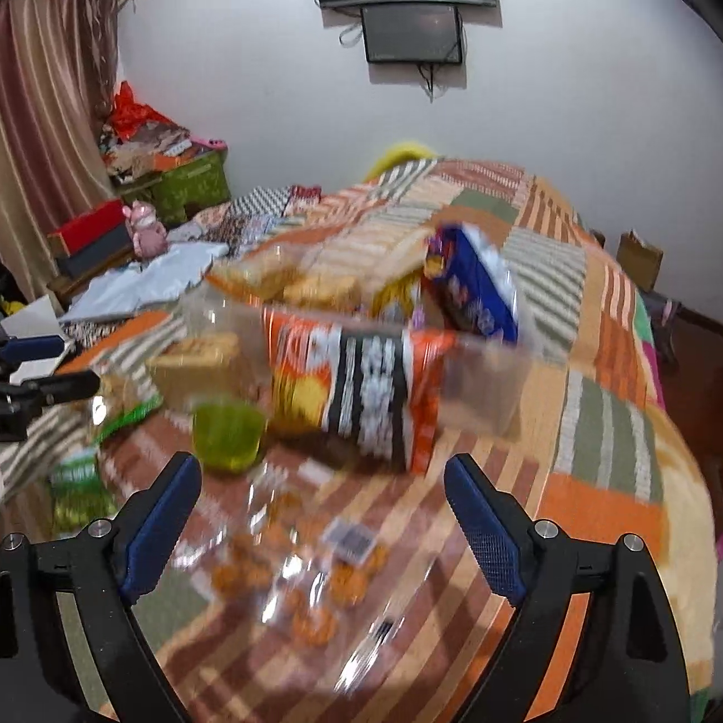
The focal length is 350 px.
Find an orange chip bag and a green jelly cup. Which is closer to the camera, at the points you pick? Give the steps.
Orange chip bag: pixel (369, 387), depth ≈ 17.9 cm
Green jelly cup: pixel (229, 427), depth ≈ 20.5 cm
Depths: 17.9 < 20.5
Answer: orange chip bag
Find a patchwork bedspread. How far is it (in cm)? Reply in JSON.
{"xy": [591, 455], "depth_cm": 18.3}
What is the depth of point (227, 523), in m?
0.182
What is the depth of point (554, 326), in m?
0.310
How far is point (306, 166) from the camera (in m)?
1.507
